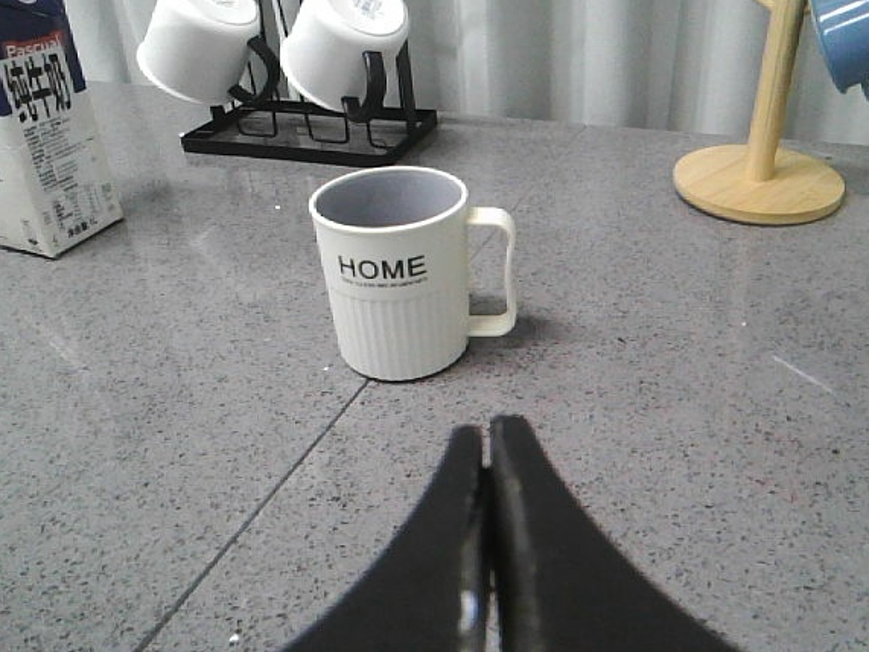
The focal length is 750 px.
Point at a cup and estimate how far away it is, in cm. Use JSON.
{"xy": [407, 265], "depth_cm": 37.2}
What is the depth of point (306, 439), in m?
0.377
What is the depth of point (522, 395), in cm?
40.2
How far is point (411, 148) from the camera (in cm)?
71.1
